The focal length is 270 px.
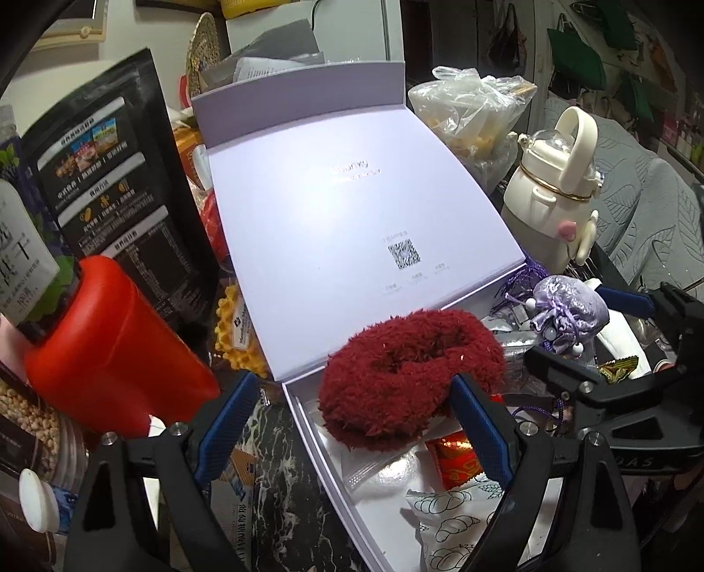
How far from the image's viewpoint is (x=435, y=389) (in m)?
0.111

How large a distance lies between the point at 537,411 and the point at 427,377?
4.76 inches

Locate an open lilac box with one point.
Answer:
[308, 418]

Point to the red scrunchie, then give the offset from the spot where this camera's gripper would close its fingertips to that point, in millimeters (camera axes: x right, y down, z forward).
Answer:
(409, 374), offset (27, -1, -15)

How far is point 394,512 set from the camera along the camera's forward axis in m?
0.137

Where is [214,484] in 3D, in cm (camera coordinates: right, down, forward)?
(-7.7, 10.6, 11.2)

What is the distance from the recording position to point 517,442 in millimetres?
63

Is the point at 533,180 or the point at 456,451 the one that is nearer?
the point at 456,451

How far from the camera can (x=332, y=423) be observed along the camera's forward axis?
0.115m

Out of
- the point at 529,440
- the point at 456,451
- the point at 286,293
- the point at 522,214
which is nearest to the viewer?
the point at 529,440

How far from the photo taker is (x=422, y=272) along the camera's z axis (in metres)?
0.183

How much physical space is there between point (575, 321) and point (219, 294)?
0.270 metres

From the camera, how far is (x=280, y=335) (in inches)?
6.31

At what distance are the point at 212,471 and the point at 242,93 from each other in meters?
0.268

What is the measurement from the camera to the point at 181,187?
0.169 metres

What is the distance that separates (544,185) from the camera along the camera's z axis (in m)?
0.176

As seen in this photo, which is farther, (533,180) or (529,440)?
(533,180)

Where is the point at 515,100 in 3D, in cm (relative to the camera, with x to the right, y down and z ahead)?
(20.4, -24.6, 22.1)

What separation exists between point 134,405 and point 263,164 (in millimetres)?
200
